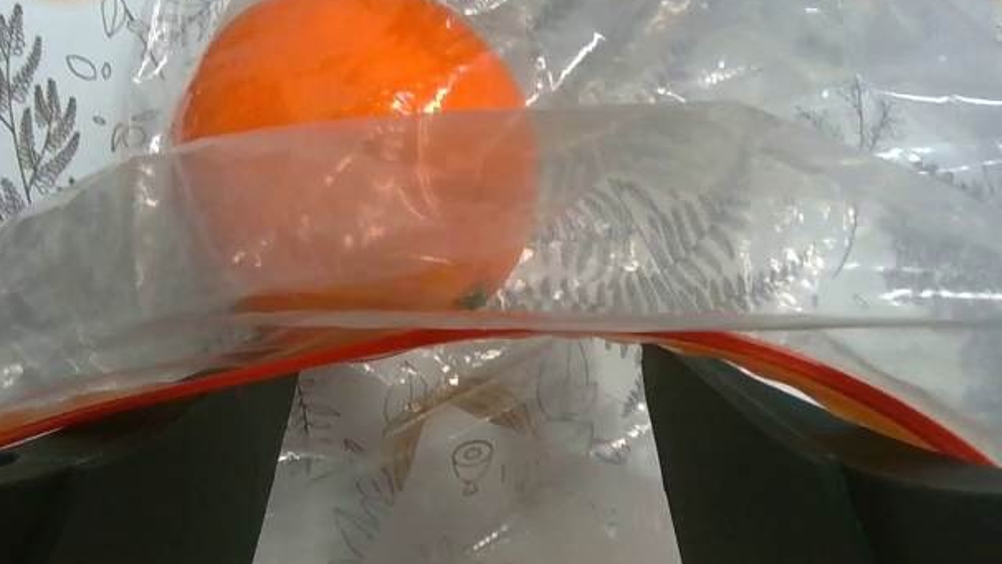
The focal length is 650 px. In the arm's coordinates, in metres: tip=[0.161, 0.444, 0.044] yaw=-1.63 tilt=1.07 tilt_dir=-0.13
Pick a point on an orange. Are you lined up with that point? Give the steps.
Orange: pixel (404, 207)
Spot straight below the gripper: (455, 349)
Offset right in the picture ≈ -0.015 m
Offset up in the picture ≈ 0.023 m
Picture right, in the arm's axes = (cos(yaw), sin(yaw)) = (cos(-1.63), sin(-1.63)) = (-0.059, -0.998)
Picture up, in the arm's axes = (-sin(yaw), cos(yaw)) = (0.998, -0.059)
Move = offset right × picture right + offset up × picture up = -0.015 × (-0.059, -0.998) + 0.023 × (0.998, -0.059) = (0.024, 0.014) m
Target = tip + move = (0.161, 0.444) + (0.024, 0.014) = (0.185, 0.458) m
Distance to move = √(0.024² + 0.014²) = 0.028 m
Lined up (within 0.02 m)? 0.028 ≥ 0.02, so no
